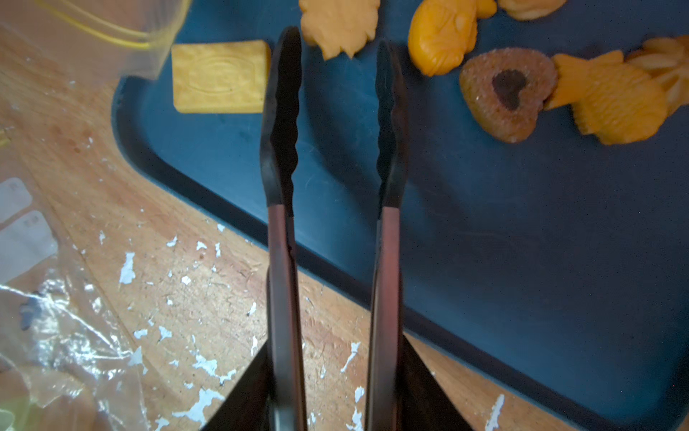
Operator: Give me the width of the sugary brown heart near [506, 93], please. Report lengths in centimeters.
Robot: 5.0 centimeters
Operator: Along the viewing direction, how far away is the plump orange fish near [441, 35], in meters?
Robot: 0.129 meters
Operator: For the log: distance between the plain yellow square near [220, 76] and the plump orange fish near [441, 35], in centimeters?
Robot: 12.3 centimeters
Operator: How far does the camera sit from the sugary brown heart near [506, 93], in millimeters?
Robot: 136 millimeters
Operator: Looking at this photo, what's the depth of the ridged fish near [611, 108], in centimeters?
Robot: 13.2 centimeters
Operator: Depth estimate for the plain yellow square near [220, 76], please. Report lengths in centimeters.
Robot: 13.7 centimeters
